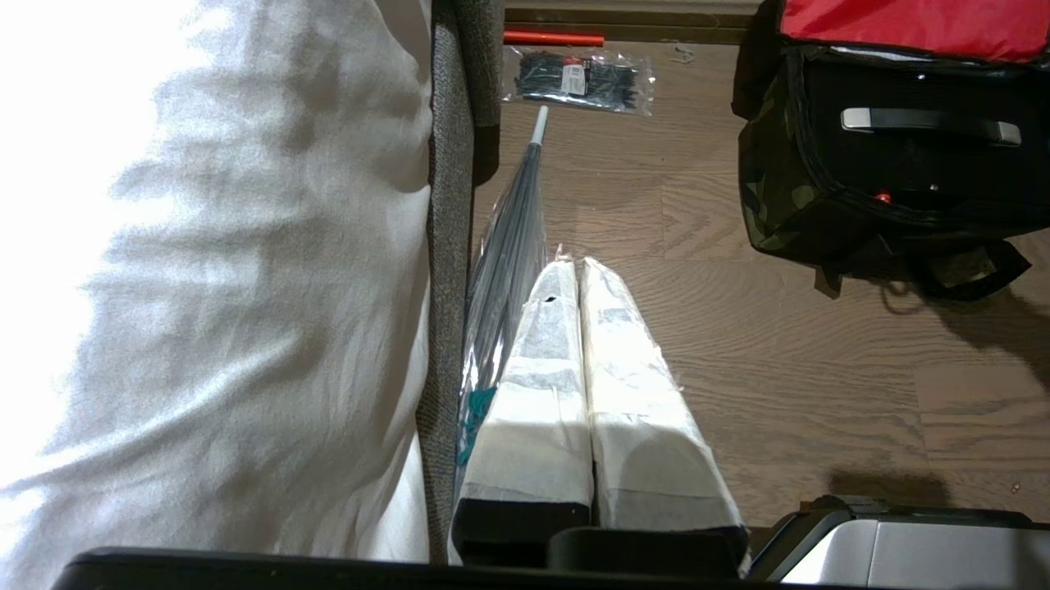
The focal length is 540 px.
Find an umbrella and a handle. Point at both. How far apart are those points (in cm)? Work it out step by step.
Umbrella: pixel (509, 265), depth ≈ 69.8 cm
Handle: pixel (862, 120), depth ≈ 61.4 cm
Difference across the image ≈ 44.6 cm
Depth difference = 69.8 − 61.4 = 8.4 cm
Total distance = √(difference across the image² + depth difference²) = √(44.6² + 8.4²) = 45.4 cm
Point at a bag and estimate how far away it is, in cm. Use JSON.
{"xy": [895, 150], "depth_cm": 61.1}
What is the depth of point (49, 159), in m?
0.132
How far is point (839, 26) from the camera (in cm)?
64.0
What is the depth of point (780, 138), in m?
0.659
